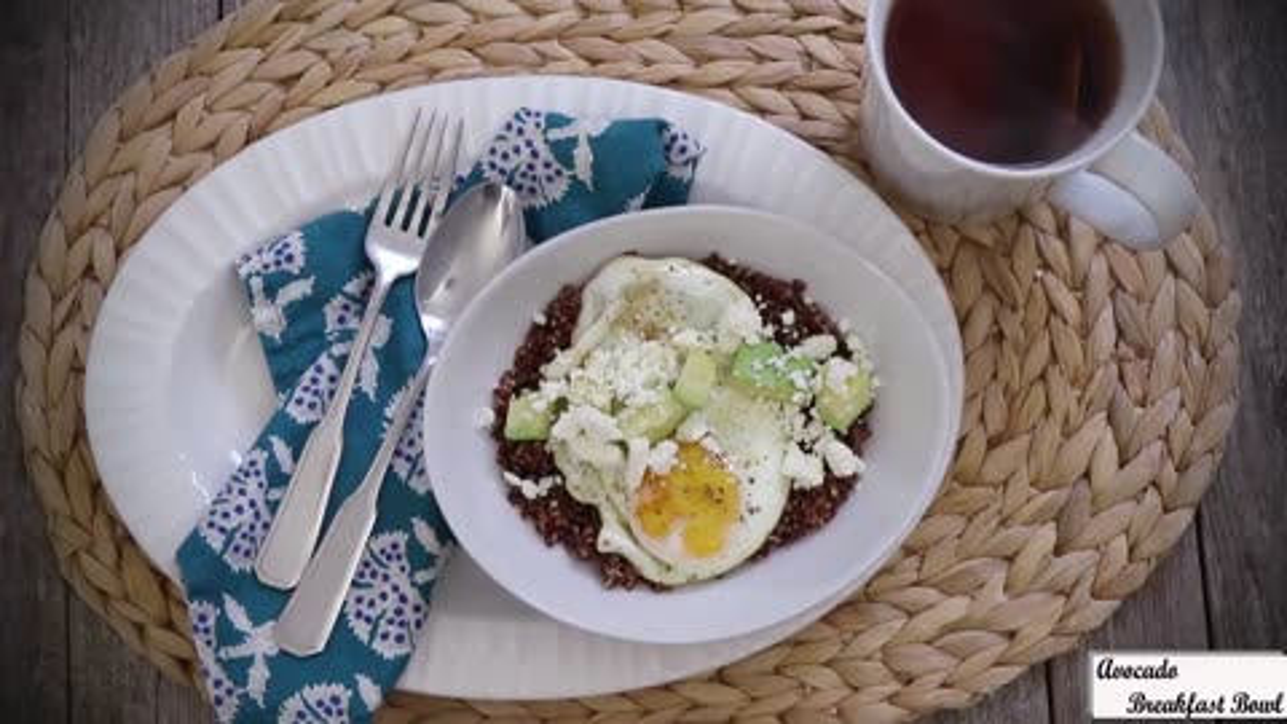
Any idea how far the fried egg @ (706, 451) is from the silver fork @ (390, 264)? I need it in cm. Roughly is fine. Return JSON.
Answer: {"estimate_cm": 14}
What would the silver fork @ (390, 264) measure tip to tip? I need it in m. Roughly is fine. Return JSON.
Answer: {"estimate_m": 0.19}
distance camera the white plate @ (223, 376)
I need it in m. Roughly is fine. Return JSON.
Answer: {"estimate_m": 0.91}
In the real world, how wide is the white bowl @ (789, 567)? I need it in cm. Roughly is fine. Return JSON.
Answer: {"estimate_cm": 19}
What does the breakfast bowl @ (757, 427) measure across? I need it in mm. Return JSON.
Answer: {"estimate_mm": 190}
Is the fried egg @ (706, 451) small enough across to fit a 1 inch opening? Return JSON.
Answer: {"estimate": false}
